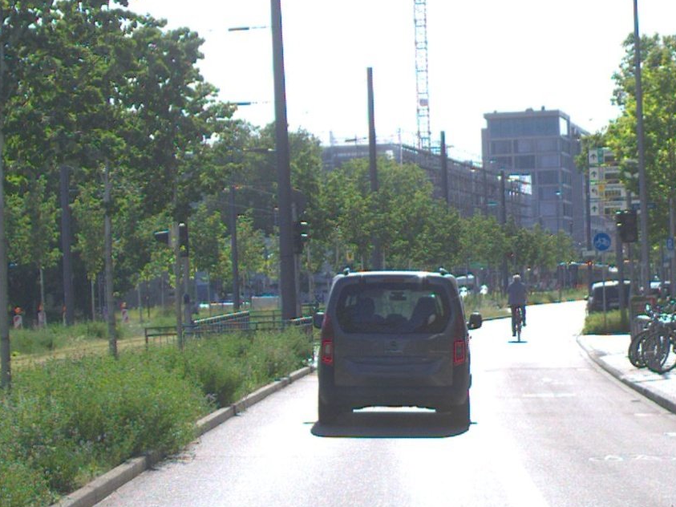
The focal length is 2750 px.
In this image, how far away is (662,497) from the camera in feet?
64.9

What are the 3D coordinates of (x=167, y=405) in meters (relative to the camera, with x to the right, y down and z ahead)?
(-1.52, 1.34, 24.52)

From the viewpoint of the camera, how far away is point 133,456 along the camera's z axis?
23.3 metres

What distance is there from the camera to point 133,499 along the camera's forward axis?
2008 centimetres

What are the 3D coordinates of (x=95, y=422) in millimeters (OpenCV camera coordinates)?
(-2078, 1433, 23492)

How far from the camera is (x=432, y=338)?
31235 mm

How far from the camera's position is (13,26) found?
25.7 meters

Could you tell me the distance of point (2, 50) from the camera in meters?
25.4

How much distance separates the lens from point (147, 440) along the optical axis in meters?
23.6

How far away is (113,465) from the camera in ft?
75.1

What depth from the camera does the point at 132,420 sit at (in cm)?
2391

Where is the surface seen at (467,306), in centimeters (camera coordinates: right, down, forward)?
(147, 61, 3127)
